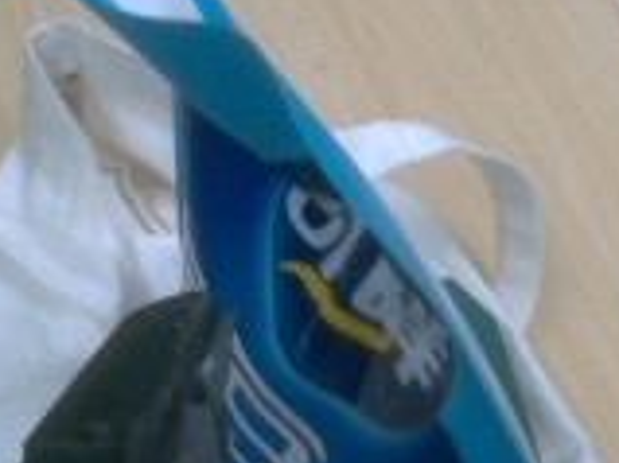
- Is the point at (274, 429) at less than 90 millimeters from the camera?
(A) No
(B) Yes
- (A)
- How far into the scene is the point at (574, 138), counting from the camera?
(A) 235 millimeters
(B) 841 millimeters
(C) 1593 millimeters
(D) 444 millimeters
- (D)
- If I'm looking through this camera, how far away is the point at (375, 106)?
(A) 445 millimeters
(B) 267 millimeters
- (A)
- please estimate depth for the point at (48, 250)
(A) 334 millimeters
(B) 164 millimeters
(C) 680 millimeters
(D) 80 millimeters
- (A)
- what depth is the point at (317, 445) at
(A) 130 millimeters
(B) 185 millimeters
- (B)
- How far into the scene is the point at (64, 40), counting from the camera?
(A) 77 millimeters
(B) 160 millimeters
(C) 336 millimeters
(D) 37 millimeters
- (C)
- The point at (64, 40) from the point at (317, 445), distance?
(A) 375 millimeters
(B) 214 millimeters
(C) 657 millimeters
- (B)
